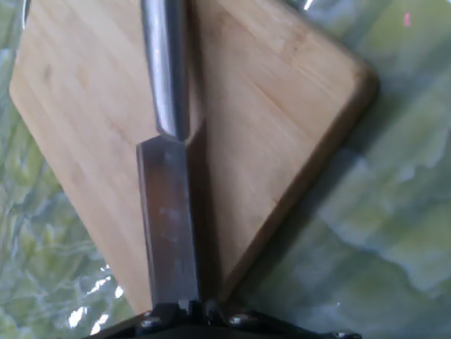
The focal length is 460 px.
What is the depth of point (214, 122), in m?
0.271
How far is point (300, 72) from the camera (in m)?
0.226
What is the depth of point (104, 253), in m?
0.372
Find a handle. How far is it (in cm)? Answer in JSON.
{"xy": [173, 104], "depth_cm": 23.5}
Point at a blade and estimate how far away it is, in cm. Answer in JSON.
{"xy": [162, 152], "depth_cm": 24.2}
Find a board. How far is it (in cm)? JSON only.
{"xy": [282, 86], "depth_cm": 23.5}
